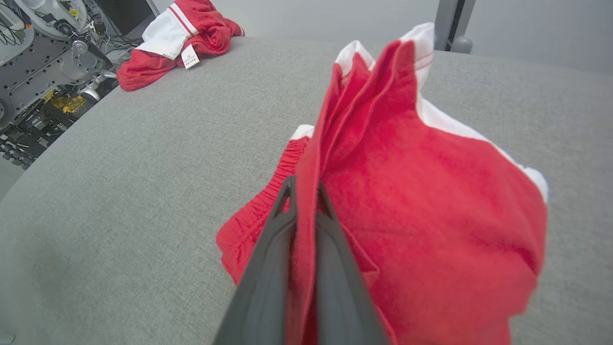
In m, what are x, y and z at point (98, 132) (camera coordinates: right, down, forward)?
(-0.298, -0.054, 0.329)

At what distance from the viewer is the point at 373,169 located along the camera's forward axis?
0.456 feet

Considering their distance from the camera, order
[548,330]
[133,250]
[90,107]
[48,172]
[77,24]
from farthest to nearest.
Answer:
1. [90,107]
2. [77,24]
3. [48,172]
4. [133,250]
5. [548,330]

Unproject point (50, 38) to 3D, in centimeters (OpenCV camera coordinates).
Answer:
(-94.9, -48.8, 81.2)

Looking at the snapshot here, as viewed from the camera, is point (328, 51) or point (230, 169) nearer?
point (230, 169)

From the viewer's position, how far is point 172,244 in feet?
0.642

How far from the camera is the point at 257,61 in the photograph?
13.71 inches

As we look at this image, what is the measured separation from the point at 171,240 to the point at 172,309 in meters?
0.054

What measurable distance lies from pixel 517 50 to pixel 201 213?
2.085ft

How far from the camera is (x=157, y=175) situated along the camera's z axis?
24.4 centimetres

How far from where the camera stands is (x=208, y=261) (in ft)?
0.592

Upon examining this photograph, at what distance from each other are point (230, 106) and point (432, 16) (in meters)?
0.480

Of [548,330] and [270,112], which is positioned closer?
[548,330]

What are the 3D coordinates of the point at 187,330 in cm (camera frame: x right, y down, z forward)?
(-8.3, 11.3, 16.0)

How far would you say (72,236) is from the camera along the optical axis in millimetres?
232

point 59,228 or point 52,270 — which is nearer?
point 52,270

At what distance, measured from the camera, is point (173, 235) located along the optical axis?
20.0cm

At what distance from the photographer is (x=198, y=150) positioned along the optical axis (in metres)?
0.250

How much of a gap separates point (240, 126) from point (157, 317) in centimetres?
18.5

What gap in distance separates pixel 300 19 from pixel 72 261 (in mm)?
692

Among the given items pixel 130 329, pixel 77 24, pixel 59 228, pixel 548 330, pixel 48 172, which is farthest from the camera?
pixel 77 24

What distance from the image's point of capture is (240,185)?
21.2 centimetres

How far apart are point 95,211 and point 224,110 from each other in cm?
17.4
